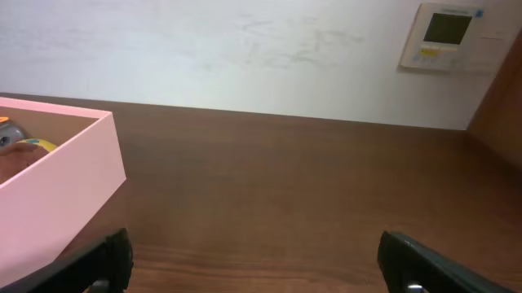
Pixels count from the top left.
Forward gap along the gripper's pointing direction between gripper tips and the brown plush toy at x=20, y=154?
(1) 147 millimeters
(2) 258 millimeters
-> 1
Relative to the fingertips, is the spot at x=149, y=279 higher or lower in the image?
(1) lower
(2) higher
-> 1
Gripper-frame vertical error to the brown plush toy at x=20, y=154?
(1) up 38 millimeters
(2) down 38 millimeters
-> 2
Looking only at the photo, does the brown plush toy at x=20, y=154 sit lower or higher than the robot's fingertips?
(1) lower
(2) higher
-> 2
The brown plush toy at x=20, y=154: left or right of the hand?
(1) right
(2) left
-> 2
